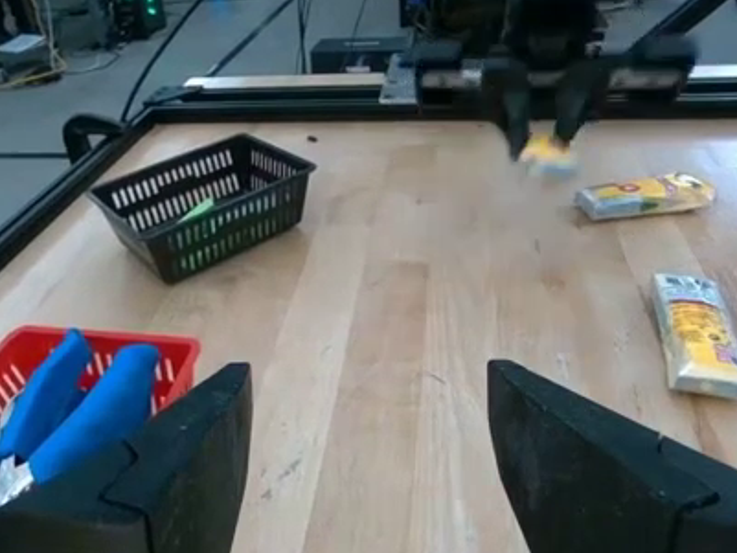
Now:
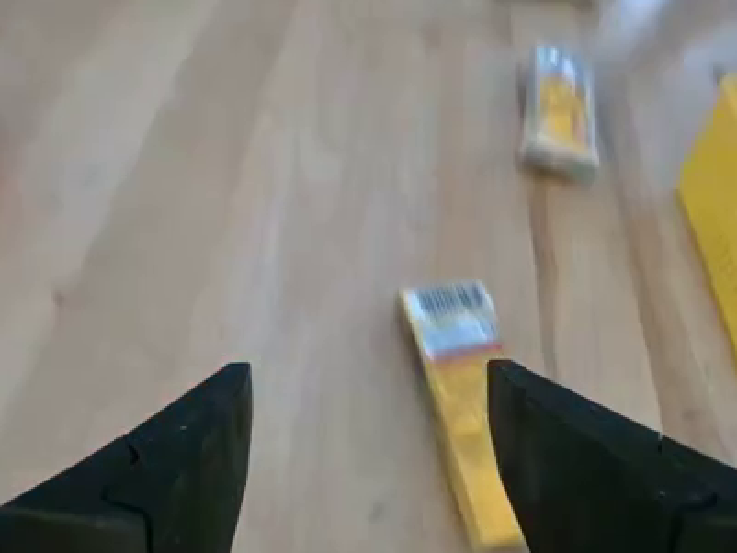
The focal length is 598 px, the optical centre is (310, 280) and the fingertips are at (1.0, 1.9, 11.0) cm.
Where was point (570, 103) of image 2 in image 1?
[706, 324]
